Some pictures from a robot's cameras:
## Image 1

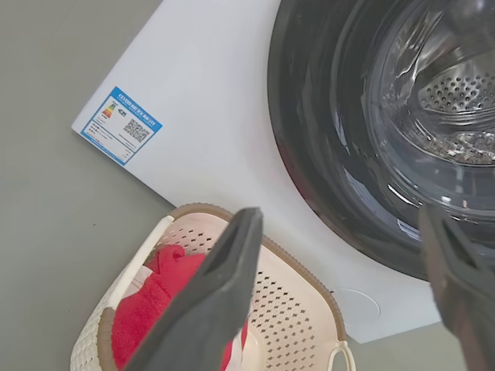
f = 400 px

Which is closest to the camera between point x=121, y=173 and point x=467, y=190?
point x=467, y=190
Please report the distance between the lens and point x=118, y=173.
about 0.586 m
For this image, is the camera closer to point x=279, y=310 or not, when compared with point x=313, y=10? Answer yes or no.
no
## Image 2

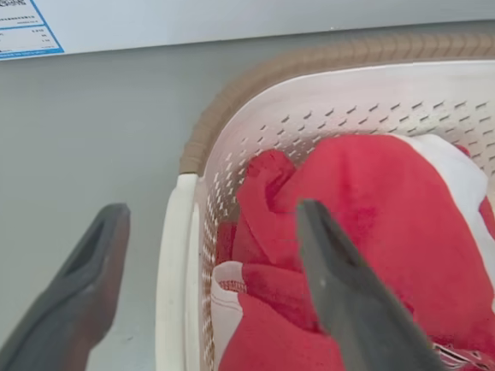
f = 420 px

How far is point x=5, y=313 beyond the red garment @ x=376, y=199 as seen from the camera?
about 0.050 m
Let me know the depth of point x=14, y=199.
about 0.290 m
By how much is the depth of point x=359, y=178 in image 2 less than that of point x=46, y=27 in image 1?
0.402 m
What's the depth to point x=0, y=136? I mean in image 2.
about 0.297 m
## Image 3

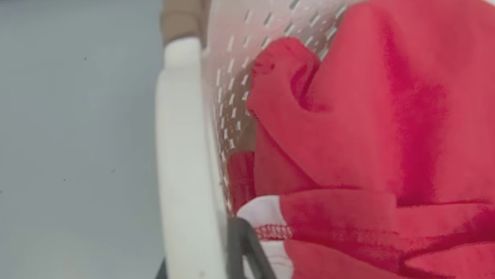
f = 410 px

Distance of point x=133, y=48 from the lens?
about 0.422 m
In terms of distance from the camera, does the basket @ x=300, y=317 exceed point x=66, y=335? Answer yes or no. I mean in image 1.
yes
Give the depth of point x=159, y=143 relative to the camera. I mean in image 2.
about 0.299 m
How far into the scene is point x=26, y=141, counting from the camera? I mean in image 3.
about 0.393 m
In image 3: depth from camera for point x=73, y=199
about 0.385 m
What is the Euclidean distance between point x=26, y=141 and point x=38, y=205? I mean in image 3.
about 0.066 m
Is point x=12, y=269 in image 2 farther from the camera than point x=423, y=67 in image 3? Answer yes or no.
yes
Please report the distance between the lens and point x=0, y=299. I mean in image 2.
about 0.276 m
